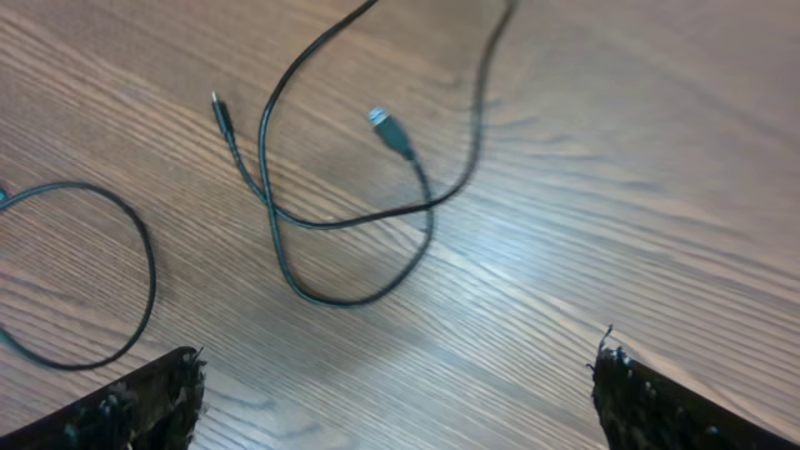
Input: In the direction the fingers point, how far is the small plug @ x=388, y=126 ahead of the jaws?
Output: 23.7 centimeters
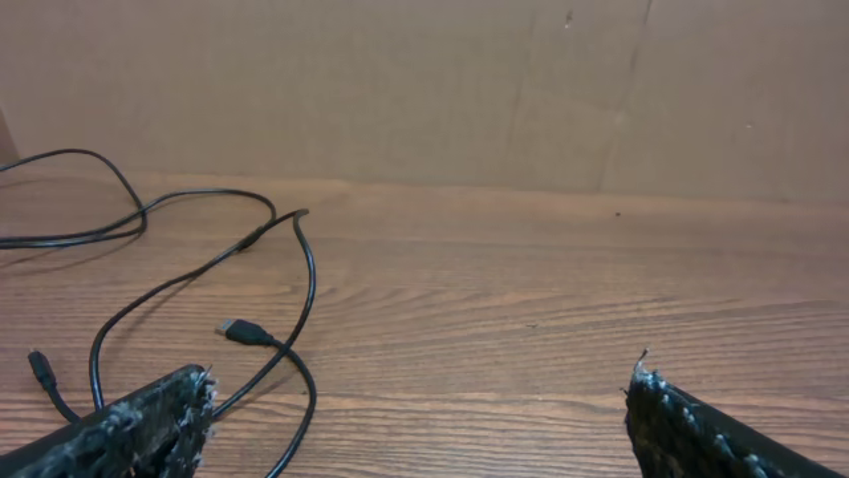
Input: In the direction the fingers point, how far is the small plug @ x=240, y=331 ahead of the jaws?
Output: 19.6 centimeters
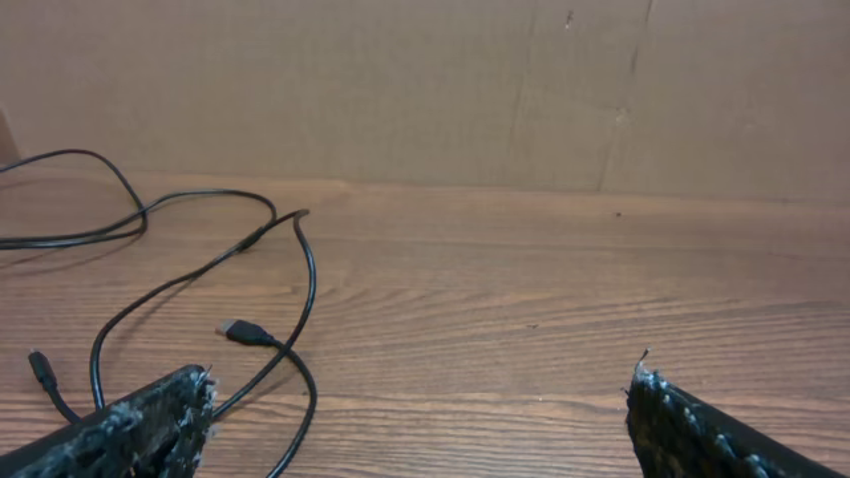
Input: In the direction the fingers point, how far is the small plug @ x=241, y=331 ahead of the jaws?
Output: 19.7 centimeters
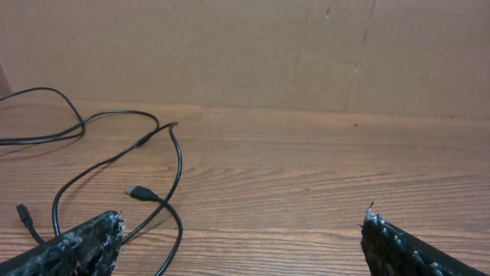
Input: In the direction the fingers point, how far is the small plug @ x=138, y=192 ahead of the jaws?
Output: 19.6 centimeters
